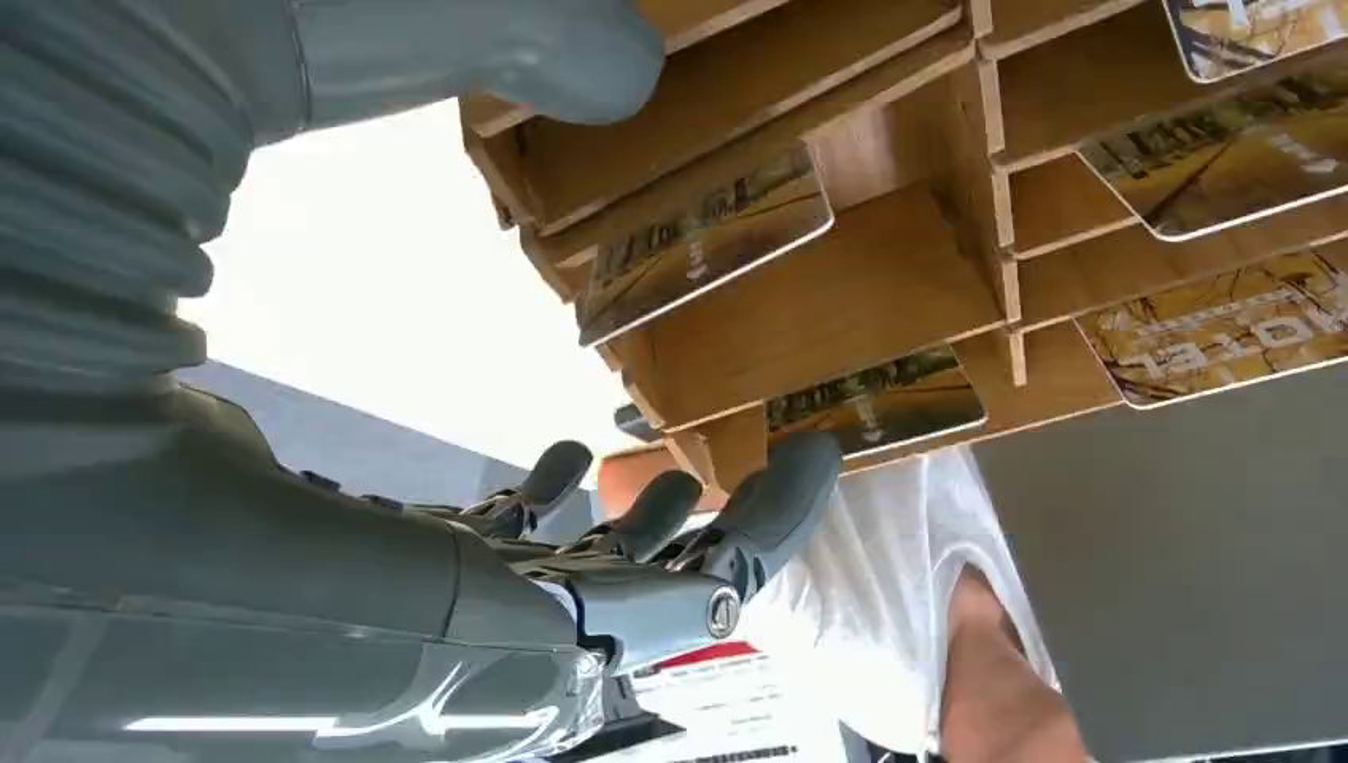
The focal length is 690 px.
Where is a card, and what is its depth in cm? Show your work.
Pixel: (765, 213)
Edges: (578, 309), (819, 185)
Size in pixels = √((819 − 578)² + (309 − 185)²) = 271 px
Physical size ≈ 5.5 cm
Distance from the camera = focal length × physical size ÷ size in pixels = 690 × 5.5 ÷ 271 = 14.0 cm
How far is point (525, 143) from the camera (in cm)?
16.0
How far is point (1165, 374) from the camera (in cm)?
15.5
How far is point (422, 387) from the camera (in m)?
0.415
